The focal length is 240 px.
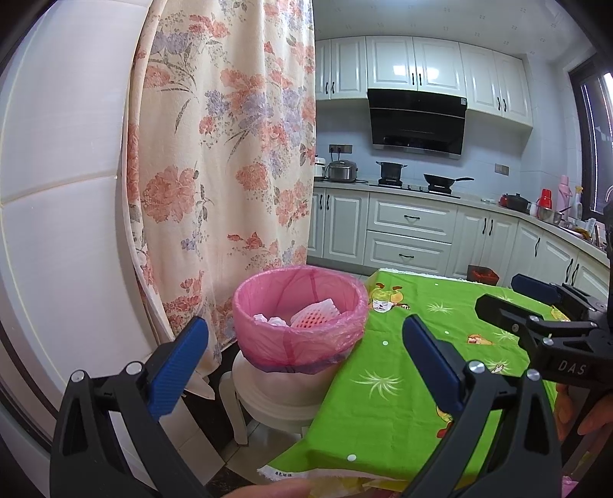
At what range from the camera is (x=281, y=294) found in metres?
0.542

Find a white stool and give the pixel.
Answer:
(276, 402)

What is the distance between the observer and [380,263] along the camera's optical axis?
1.965 metres

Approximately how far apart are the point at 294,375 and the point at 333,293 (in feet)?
0.692

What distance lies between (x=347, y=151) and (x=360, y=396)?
242.5 centimetres

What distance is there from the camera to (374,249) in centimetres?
194.9

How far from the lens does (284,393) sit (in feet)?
1.269

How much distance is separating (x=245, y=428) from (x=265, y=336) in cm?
54.4

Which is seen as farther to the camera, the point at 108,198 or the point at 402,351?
the point at 402,351

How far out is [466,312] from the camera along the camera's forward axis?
1.533ft

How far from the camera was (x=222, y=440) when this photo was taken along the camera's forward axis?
1.867ft

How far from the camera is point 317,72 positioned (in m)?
1.835

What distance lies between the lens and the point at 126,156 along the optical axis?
0.235 meters

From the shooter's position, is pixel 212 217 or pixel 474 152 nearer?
pixel 212 217

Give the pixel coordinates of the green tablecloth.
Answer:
(411, 369)

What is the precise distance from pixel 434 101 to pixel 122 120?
2193mm

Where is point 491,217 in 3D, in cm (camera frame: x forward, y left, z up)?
(142.4, -147.0, 27.6)

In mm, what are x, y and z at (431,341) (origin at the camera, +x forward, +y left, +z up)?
(85, -53, -38)

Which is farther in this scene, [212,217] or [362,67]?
[362,67]
